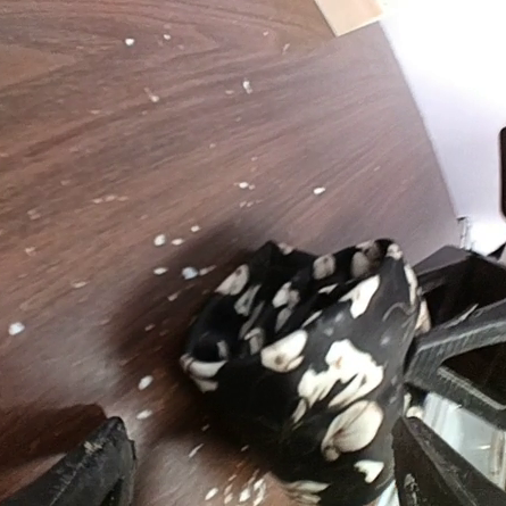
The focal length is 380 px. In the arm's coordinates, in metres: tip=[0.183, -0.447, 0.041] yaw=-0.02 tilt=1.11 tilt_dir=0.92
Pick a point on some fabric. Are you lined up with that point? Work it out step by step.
Fabric: at (298, 343)
Spot straight below the gripper: (189, 428)
Error right in the picture ≈ 0.000 m
Error up in the picture ≈ 0.025 m
Picture right, in the arm's axes = (cos(yaw), sin(yaw)) = (cos(-0.02), sin(-0.02)) = (1.000, -0.020)
Picture up, in the arm's axes = (-sin(yaw), cos(yaw)) = (0.020, 1.000)
Move = error right * picture right + error up * picture up = 0.000 * (1.000, -0.020) + 0.025 * (0.020, 1.000) = (0.001, 0.025) m
New position = tip + move = (0.183, -0.447) + (0.001, 0.025) = (0.184, -0.422) m
Distance to move = sqrt(0.001^2 + 0.025^2) = 0.025 m
Lined up (within 0.02 m)? 0.025 >= 0.02, so no
